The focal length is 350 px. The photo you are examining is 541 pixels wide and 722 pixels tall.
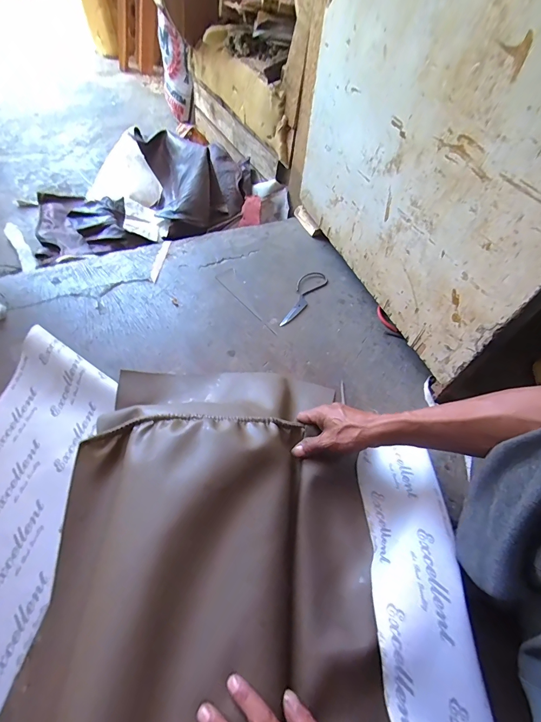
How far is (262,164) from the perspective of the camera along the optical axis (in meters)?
1.05

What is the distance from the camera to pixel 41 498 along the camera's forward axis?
51.7cm

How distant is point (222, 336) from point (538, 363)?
2.157 ft

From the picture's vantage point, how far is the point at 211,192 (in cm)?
98.2

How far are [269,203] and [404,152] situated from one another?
0.56 metres

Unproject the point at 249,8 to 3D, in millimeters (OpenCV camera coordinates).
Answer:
(-51, -862, 849)

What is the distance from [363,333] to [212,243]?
16.23 inches

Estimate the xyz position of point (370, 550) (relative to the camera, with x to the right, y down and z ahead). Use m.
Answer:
(0.139, 0.264, 0.482)

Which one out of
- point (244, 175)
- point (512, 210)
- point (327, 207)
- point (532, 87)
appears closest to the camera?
point (532, 87)

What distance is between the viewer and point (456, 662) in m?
0.37

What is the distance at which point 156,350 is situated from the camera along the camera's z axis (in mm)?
664

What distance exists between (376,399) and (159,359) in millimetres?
419

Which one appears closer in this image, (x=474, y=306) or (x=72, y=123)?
(x=474, y=306)

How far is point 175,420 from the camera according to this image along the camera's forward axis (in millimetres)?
487

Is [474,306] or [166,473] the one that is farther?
[474,306]

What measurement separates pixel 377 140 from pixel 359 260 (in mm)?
221

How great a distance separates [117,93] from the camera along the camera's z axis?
58.70 inches

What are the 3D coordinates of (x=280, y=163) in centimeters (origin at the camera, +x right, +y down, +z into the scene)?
(2.8, -54.9, 96.4)

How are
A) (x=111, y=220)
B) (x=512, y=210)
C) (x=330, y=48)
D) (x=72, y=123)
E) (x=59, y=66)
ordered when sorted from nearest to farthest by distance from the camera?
1. (x=512, y=210)
2. (x=330, y=48)
3. (x=111, y=220)
4. (x=72, y=123)
5. (x=59, y=66)

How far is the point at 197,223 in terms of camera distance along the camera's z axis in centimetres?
92.6

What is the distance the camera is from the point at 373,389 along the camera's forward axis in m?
0.67

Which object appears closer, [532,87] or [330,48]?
[532,87]

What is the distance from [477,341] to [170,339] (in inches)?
20.99
